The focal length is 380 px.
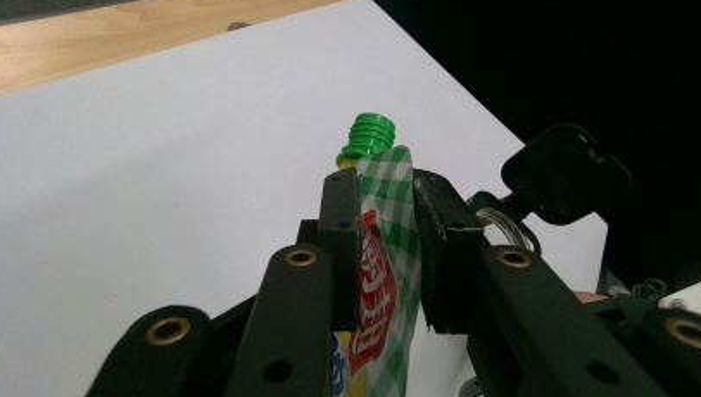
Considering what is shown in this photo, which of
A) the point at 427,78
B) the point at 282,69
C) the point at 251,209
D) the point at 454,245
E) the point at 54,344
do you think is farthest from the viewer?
the point at 427,78

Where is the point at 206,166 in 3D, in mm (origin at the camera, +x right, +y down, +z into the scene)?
(-116, -26, 300)

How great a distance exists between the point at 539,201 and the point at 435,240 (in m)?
0.268

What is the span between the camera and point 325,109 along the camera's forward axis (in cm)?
39.9

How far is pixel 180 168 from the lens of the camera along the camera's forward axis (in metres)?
0.288

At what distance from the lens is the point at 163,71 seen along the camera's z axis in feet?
1.070

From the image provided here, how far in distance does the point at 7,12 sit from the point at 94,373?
4.233 feet

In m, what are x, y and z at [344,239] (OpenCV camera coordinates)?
(-0.001, 0.009, 0.080)

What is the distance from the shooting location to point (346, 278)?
0.081 m

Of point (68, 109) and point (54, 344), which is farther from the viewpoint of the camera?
point (68, 109)

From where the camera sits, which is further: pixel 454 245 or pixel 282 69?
pixel 282 69

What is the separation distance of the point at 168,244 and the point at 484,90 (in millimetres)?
714

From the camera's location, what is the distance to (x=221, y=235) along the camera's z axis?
277 millimetres

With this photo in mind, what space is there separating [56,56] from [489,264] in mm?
384

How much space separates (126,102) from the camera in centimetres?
29.5

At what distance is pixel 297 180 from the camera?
1.101ft

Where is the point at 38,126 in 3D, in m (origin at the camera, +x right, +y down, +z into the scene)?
(-0.216, -0.050, 0.254)

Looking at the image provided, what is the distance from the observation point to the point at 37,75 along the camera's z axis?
292mm

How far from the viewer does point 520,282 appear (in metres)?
0.069

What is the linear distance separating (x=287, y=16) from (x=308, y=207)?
10.50 inches

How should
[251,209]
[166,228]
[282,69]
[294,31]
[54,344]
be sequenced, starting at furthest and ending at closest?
[294,31] > [282,69] > [251,209] > [166,228] > [54,344]

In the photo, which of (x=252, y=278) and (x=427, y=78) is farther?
(x=427, y=78)

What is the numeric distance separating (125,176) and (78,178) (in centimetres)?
2.8
